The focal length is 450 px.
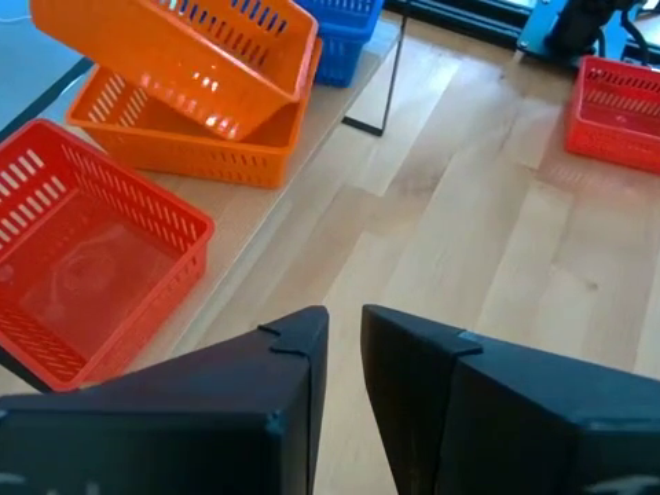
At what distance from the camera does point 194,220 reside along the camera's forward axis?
25.2cm

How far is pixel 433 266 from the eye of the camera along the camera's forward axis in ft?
1.542

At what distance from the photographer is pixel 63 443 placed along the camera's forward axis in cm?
3.5

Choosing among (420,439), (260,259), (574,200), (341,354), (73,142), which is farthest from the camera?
(574,200)

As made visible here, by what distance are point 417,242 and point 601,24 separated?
0.381 m

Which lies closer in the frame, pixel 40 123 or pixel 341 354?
pixel 40 123

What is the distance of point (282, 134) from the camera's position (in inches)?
11.67

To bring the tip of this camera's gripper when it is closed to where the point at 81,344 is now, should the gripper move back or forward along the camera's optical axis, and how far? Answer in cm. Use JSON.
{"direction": "forward", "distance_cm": 14.8}

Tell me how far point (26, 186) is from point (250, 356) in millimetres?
291

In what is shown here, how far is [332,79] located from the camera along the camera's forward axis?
1.217 feet

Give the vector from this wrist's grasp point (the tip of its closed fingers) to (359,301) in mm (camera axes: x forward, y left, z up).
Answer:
(337, -25, -34)

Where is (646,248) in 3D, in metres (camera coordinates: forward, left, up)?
(0.490, -0.337, -0.001)

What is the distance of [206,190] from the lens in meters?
0.312

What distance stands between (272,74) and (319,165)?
0.209 meters

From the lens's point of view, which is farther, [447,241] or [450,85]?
[450,85]

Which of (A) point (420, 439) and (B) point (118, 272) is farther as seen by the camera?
(B) point (118, 272)

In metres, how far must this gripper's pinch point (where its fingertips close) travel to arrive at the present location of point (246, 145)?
0.195

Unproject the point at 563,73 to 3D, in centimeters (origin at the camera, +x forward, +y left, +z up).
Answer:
(62.8, -31.9, 23.9)

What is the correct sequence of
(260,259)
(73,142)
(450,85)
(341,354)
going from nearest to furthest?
(73,142), (341,354), (260,259), (450,85)

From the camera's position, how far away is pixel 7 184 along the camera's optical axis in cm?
27.0

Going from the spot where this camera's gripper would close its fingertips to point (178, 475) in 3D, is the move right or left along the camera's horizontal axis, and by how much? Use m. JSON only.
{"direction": "left", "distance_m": 0.016}

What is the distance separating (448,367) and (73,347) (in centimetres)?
26.1

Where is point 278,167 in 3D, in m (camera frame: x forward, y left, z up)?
(0.292, 0.034, 0.053)

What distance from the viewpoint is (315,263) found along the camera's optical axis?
467mm

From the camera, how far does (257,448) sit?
1.42 inches

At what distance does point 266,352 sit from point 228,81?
21.2 cm

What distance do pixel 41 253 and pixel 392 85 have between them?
1.554 feet
